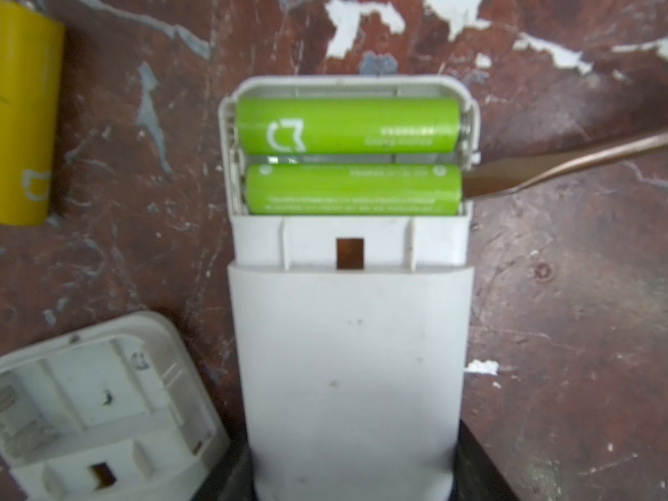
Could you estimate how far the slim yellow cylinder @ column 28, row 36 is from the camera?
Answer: 2.5 inches
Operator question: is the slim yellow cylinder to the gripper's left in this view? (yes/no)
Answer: yes
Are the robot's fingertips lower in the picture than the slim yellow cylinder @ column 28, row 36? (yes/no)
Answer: yes
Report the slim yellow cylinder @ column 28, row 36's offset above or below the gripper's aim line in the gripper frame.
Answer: up by 3.8 inches
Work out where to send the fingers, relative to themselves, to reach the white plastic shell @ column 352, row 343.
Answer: left by 0.0 inches, up by 1.6 inches and back by 0.3 inches
